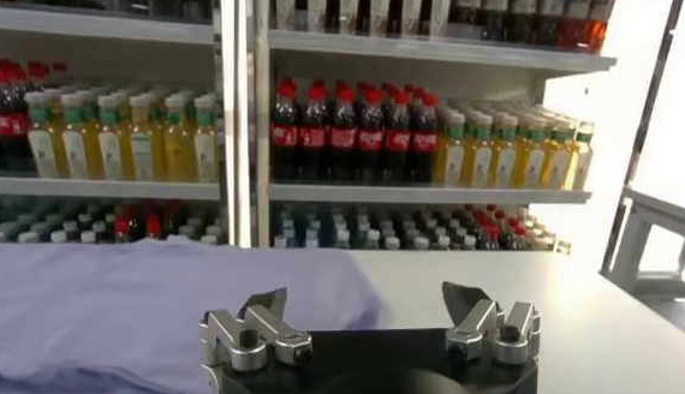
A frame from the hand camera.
Compared with the spot at pixel (49, 162), is the spot at pixel (451, 78) closer to the camera? Answer in JSON.
Answer:
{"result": false}
Compared with the spot at pixel (328, 87), is the spot at pixel (275, 179) closer to the camera? Answer in JSON.
Answer:
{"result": true}
does the spot at pixel (64, 148) sit further than 40 centimeters away from the lens
Answer in JSON.
Answer:
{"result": true}
Distance between the spot at pixel (328, 87) and the spot at pixel (64, 148) please
I need it in cm. Answer in JSON.
Answer:
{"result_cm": 72}
How far away from the viewer does the spot at pixel (311, 145) sit (cm)? Answer in JSON.
Answer:
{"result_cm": 99}
If I'm looking through this camera, how far away is the spot at pixel (603, 256) (cm)? Answer in JSON.
Answer:
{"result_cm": 103}
Tell me how far it is between the spot at pixel (49, 162) and the spot at pixel (311, 145). I need it in cm. Answer in JSON.
Answer:
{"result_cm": 62}
